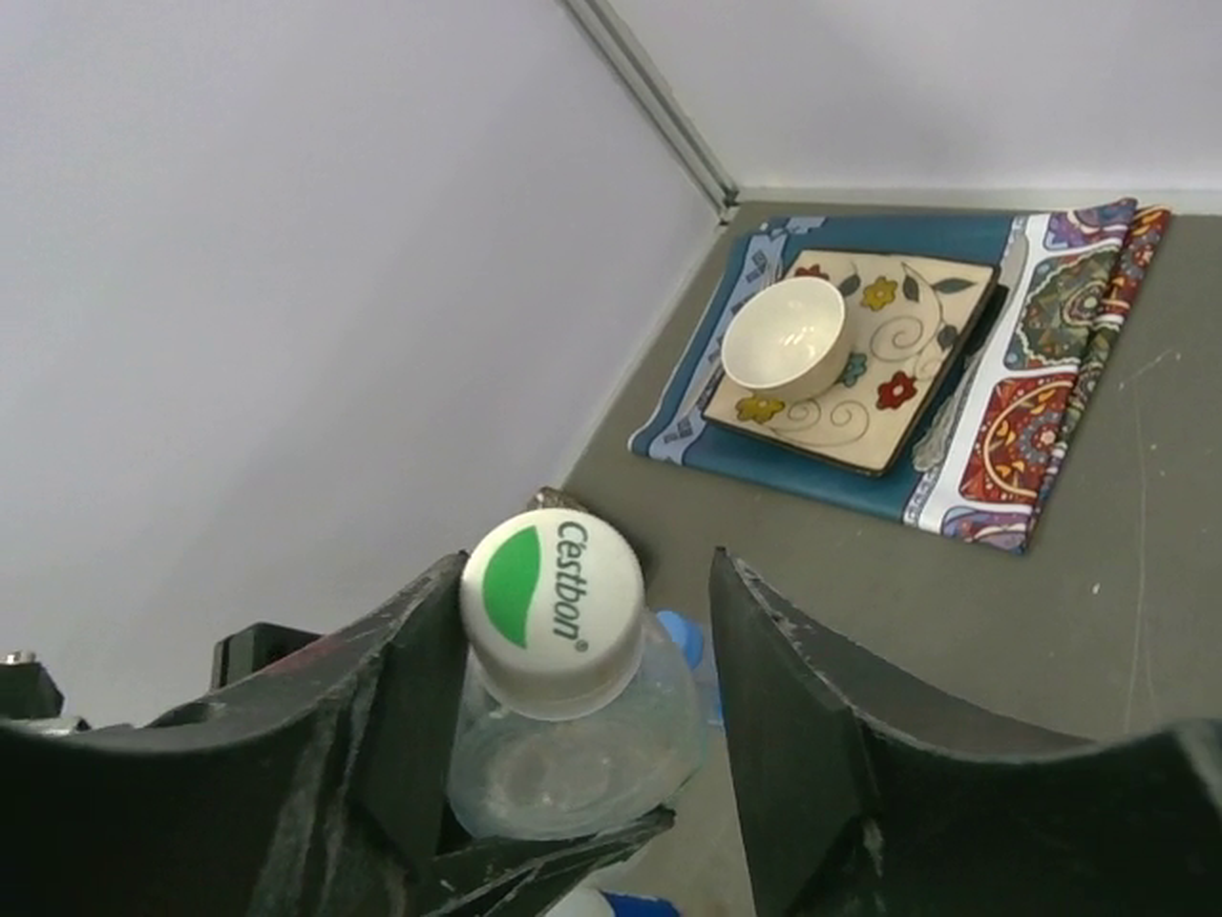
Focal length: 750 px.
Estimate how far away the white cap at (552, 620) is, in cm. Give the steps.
Actual span ≈ 3.6 cm
Opposite edges: (552, 509), (552, 719)
Span in pixels = 719 − 509 = 210 px
Distance from the camera = focal length × actual span / span in pixels = 750 × 3.6 / 210 = 12.9 cm
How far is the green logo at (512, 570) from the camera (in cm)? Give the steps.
Actual span ≈ 1.8 cm
Opposite edges: (500, 632), (521, 529)
Span in pixels = √((521 − 500)² + (632 − 529)²) = 105 px
Distance from the camera = focal length × actual span / span in pixels = 750 × 1.8 / 105 = 12.9 cm
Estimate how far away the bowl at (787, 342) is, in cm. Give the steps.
Actual span ≈ 11.6 cm
Opposite edges: (724, 340), (850, 340)
Span in pixels = 850 − 724 = 126 px
Distance from the camera = focal length × actual span / span in pixels = 750 × 11.6 / 126 = 69.0 cm
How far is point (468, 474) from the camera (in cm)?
85.2
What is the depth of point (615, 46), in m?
0.799
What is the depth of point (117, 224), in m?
0.592
